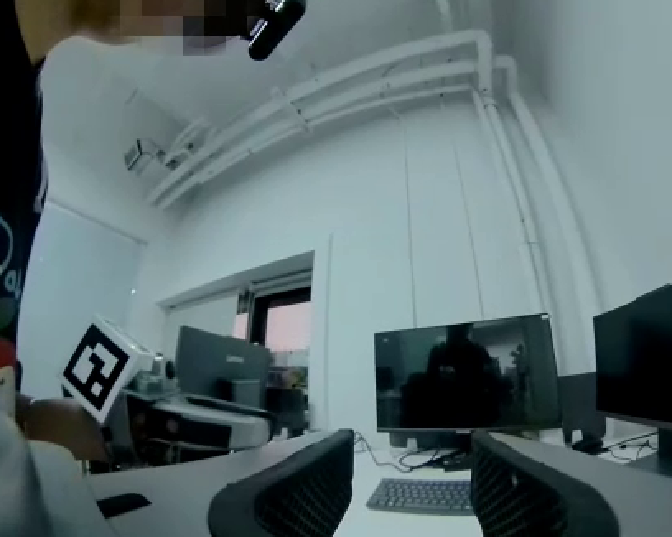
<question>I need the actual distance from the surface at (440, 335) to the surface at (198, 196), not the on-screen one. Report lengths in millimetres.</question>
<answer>3086mm</answer>
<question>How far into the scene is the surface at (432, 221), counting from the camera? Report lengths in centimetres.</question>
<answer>121.1cm</answer>
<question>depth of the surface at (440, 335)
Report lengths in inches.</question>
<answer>29.7in</answer>
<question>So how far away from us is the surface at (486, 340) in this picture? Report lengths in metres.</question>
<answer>0.661m</answer>
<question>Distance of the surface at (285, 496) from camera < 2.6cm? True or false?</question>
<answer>False</answer>
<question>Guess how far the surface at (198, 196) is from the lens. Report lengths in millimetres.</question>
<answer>2899mm</answer>
